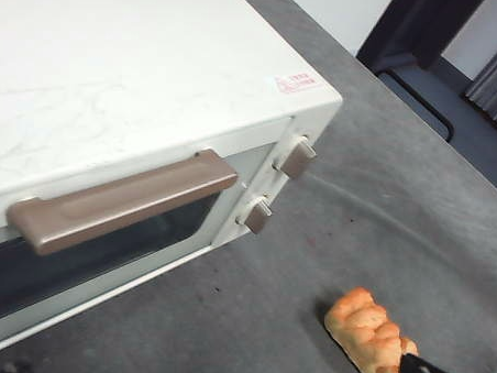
**Question:** If a left-to-right scan line sweeps across the photo, does it pass the gripper before or after the handle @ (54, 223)?
a. after b. before
**Answer:** a.

**Question:** In the camera view, which side of the handle, left or right, faces away from the gripper?
a. right b. left
**Answer:** b.

